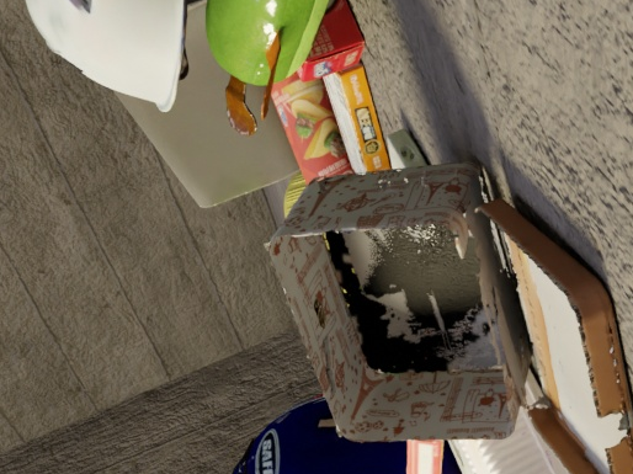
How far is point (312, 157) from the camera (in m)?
1.113
